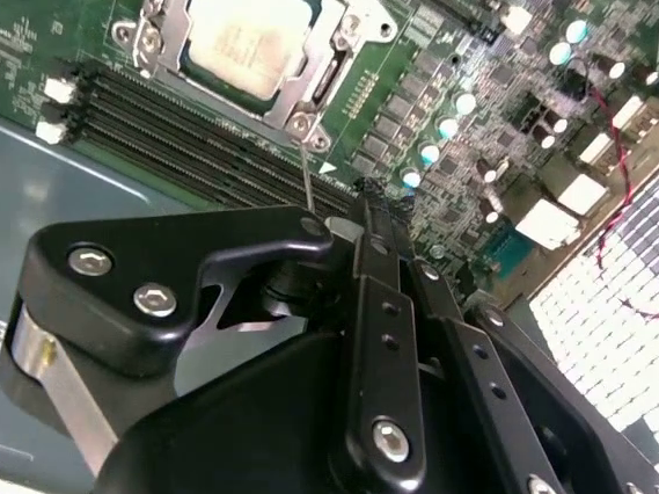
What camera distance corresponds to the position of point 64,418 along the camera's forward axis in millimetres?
73

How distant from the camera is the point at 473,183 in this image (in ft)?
0.718

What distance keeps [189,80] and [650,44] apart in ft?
0.633

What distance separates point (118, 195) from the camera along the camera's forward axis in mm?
218

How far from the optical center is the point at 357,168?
21.2 cm

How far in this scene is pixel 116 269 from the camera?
0.243 feet

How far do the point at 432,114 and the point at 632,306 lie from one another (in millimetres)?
111

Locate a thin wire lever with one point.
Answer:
(307,173)

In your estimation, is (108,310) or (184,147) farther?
(184,147)

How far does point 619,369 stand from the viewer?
0.154 metres

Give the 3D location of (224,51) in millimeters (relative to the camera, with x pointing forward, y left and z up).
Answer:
(187, 43, 79)

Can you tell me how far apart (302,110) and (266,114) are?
1.6 cm

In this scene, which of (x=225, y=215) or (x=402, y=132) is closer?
(x=225, y=215)

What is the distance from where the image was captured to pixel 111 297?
6.9 centimetres

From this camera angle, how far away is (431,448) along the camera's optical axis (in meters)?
0.072

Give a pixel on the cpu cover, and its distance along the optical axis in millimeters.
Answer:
(322, 80), 194 millimeters

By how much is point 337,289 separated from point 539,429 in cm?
5.3

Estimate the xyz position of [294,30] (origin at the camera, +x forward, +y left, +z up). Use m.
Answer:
(0.182, 0.014, 0.086)

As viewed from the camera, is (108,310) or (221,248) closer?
(108,310)
